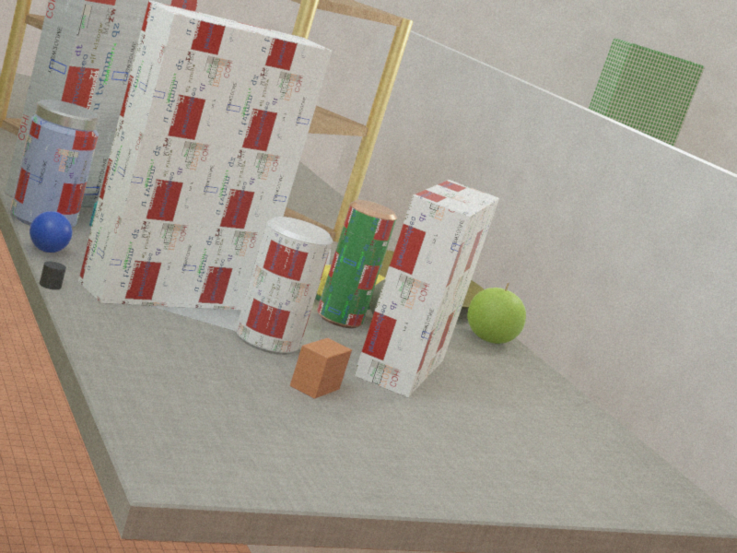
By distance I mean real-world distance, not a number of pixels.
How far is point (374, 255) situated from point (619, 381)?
478 millimetres

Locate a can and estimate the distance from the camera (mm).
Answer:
(356,264), 1248 mm

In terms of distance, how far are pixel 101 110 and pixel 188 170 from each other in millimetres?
298

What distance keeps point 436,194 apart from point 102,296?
33.5 cm

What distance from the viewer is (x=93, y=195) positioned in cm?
141.0

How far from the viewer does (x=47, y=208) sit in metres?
1.266

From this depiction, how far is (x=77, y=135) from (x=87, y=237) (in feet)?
0.388

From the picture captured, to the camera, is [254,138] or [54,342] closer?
[54,342]

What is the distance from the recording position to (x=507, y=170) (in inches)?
73.21

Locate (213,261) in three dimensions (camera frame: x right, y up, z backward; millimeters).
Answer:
(-157, 15, -1176)

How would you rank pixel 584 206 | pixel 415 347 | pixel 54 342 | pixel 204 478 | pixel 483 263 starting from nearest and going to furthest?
1. pixel 204 478
2. pixel 54 342
3. pixel 415 347
4. pixel 584 206
5. pixel 483 263

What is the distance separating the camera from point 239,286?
1.209m

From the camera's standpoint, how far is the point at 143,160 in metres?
1.083

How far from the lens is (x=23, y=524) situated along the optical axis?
91.75 inches

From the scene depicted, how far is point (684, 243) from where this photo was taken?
1.486 meters

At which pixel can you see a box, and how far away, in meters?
(200, 159), 1.120 meters

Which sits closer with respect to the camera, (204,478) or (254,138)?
(204,478)

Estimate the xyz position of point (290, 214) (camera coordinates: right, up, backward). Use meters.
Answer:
(-0.109, 0.087, -1.637)

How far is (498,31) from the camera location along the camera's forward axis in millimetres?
3596
